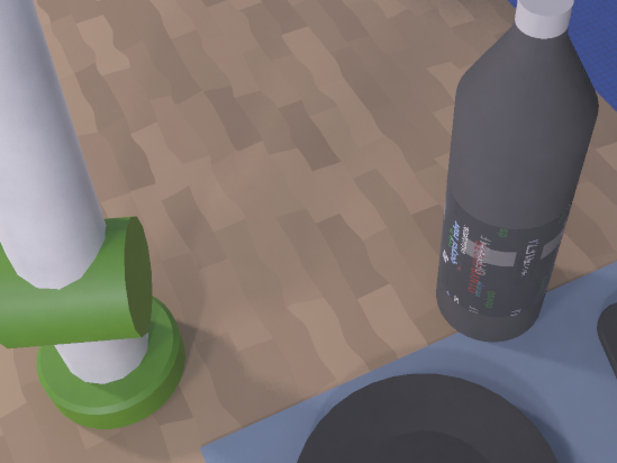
**Question:** Under 33 in from the camera, the bottle located at 514,169?
[A] No [B] Yes
**Answer:** B

**Question:** Which is farther out, the point at 613,47 or the point at 20,336?
[A] the point at 613,47 [B] the point at 20,336
**Answer:** A

**Question:** In this image, which is closer: the point at 568,143 or the point at 534,275?
[A] the point at 534,275 [B] the point at 568,143
**Answer:** B

**Question:** Depth check: is the point at 71,386 in front of the point at 43,185 from the camera's point of view?
[A] No [B] Yes
**Answer:** A

**Question:** depth of the point at 354,417
[A] 17.5 in [B] 25.7 in
**Answer:** B

**Question:** How far is the point at 71,386 away from the point at 613,47?
[A] 103.7 in [B] 72.3 in
**Answer:** B

**Question:** how far away is the point at 20,336 from the bottle located at 514,169
[A] 18.6 in [B] 26.1 in [C] 36.7 in [D] 13.3 in
**Answer:** D

